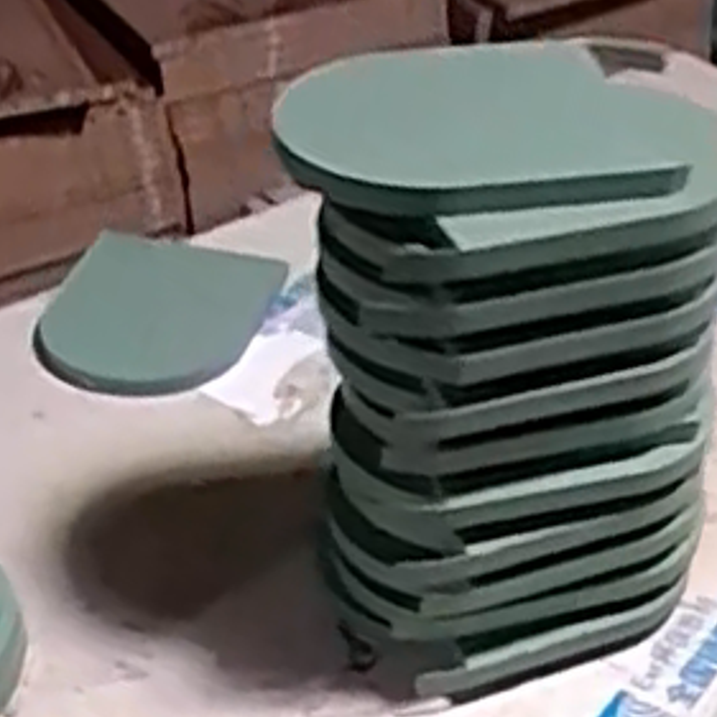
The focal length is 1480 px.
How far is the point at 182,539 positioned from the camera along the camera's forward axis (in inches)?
34.85

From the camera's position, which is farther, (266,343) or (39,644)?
(266,343)

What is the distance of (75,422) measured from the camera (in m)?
0.979

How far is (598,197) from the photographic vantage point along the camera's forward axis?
2.199 ft

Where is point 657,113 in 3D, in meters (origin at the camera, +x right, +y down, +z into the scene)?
(0.141, -0.115, 0.710)

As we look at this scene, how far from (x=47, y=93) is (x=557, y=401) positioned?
32.11 inches

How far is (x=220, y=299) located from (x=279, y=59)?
1.670 ft

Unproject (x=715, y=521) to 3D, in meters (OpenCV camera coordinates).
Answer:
(0.219, 0.099, 0.892)

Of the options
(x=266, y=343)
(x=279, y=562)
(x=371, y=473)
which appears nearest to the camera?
(x=371, y=473)

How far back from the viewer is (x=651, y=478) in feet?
2.473

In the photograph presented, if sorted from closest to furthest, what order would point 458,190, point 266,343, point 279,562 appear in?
point 458,190 < point 279,562 < point 266,343

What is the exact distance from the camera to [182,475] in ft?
3.088

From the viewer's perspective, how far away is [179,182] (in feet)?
5.044

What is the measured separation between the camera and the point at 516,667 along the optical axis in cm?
78.9

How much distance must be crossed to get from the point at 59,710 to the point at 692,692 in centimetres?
34.3

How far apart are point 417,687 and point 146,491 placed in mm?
244

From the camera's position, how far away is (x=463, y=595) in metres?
0.756

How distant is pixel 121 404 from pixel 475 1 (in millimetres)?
696

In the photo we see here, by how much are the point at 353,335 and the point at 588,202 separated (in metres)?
0.132

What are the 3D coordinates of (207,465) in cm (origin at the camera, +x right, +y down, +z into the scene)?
(-9.5, 6.8, 94.3)

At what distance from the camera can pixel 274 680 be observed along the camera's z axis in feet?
2.654

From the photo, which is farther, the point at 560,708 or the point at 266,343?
the point at 266,343
